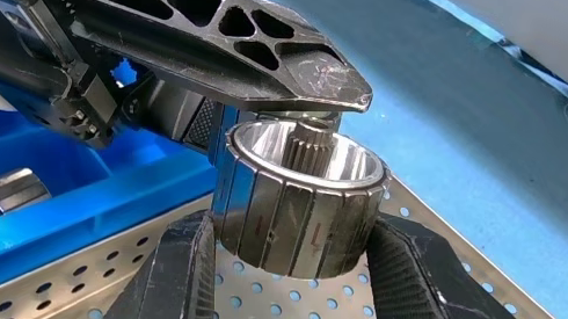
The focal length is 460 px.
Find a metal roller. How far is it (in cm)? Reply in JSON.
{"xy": [293, 223], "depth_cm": 8.4}
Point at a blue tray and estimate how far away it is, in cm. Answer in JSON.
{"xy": [139, 176], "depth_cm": 18.3}
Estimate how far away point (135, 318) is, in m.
0.065
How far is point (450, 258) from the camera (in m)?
0.075
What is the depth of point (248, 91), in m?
0.095
